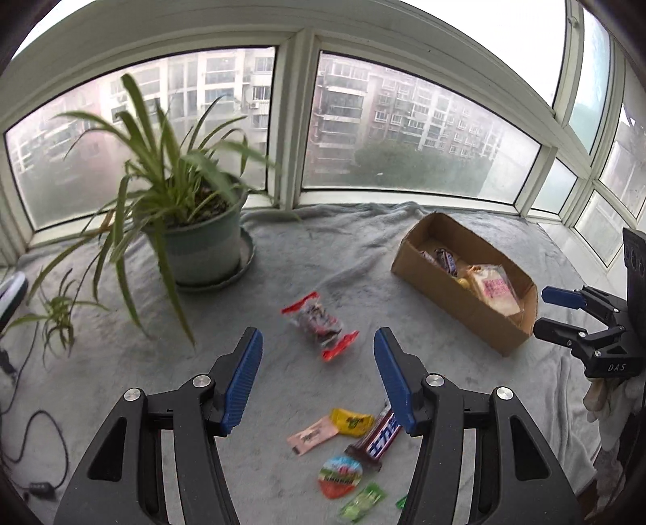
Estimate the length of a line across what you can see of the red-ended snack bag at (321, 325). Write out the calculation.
Physical size ~ 8.0 cm
Opposite edges: (299, 300), (344, 350)
Size in the image = sqrt((344 - 299)**2 + (350 - 300)**2) = 67 px
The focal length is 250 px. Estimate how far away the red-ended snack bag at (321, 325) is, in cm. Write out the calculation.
Depth = focal length * physical size / size in the image = 250 * 8.0 / 67 = 29.9 cm
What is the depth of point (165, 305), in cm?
28.0
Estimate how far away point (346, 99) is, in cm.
36.7
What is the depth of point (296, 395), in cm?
23.4
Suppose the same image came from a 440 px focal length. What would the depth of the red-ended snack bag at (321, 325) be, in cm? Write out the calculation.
Depth = focal length * physical size / size in the image = 440 * 8.0 / 67 = 52.5 cm
